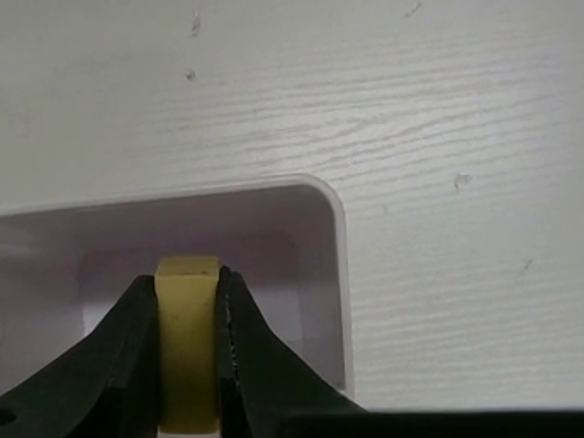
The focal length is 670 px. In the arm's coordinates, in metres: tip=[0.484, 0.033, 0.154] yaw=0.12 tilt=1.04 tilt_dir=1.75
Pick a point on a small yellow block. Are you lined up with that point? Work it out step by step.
Small yellow block: at (187, 280)
Where the gripper would land if lowered straight down: (192, 288)
Offset right in the image ≈ 0.002 m
Offset up in the image ≈ 0.001 m
Image right, in the arm's axes = (cos(yaw), sin(yaw)) = (cos(0.12), sin(0.12)) = (0.993, 0.120)
Image up, in the arm's axes = (-sin(yaw), cos(yaw)) = (-0.120, 0.993)
Move = offset right × image right + offset up × image up = 0.002 × (0.993, 0.120) + 0.001 × (-0.120, 0.993) = (0.002, 0.001) m
Goal = tip + move = (0.484, 0.033) + (0.002, 0.001) = (0.486, 0.034) m
Distance to move = √(0.002² + 0.001²) = 0.002 m
Lined up (within 0.02 m)? 0.002 < 0.02, so yes
